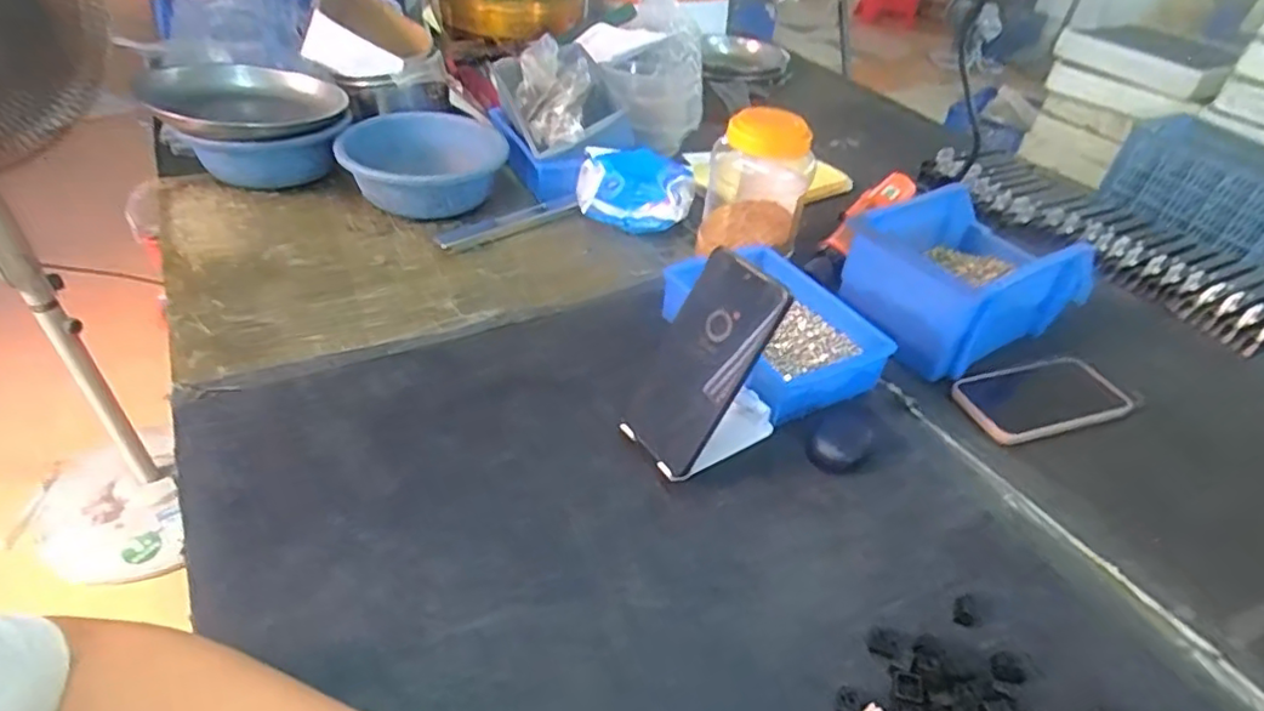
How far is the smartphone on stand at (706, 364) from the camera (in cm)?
54.2
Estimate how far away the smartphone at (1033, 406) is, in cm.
65.3
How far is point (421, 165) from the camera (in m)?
0.85
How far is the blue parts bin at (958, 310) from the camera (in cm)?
73.3
